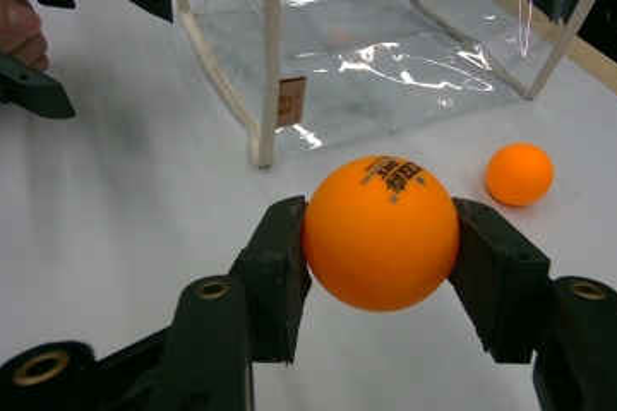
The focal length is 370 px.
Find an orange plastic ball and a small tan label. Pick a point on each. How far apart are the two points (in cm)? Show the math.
Orange plastic ball: pixel (520, 172), depth: about 22.7 cm
Small tan label: pixel (290, 101), depth: about 21.1 cm
Gap across the image: about 14.3 cm
Depth gap = 22.7 - 21.1 = 1.6 cm
Total distance = sqrt(gap across the image^2 + depth gap^2) = sqrt(14.3^2 + 1.6^2) = 14.4 cm
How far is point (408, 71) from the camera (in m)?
0.328
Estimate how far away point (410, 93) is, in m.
0.309
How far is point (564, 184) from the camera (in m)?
0.268
